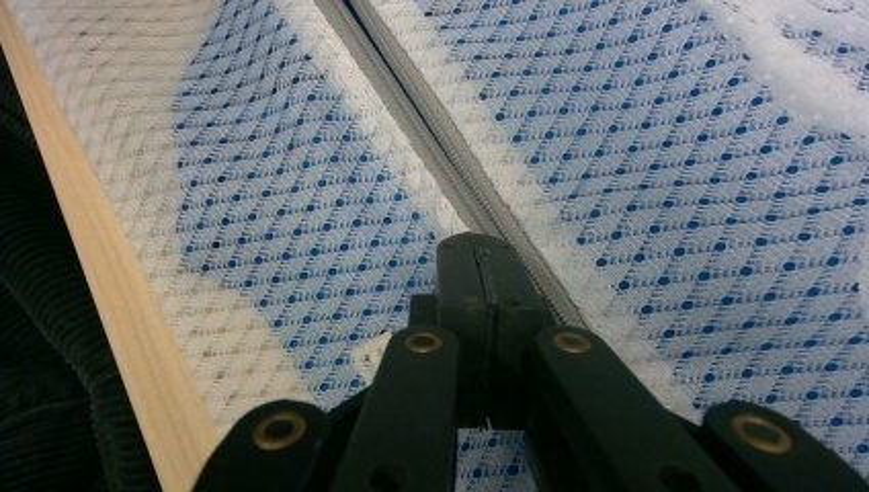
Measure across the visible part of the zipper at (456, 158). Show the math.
Physical size ≈ 1.3 cm
Edge pixels: (433, 174), (471, 149)
Size in pixels = sqrt((471 - 433)^2 + (174 - 149)^2) = 45 px
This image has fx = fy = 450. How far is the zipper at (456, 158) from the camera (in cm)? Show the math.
Distance = focal length * physical size / size in pixels = 450 * 1.3 / 45 = 13.0 cm
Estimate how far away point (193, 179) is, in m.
0.134
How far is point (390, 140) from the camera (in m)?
0.124
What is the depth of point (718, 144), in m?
0.114
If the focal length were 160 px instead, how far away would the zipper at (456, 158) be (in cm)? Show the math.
Distance = focal length * physical size / size in pixels = 160 * 1.3 / 45 = 4.6 cm
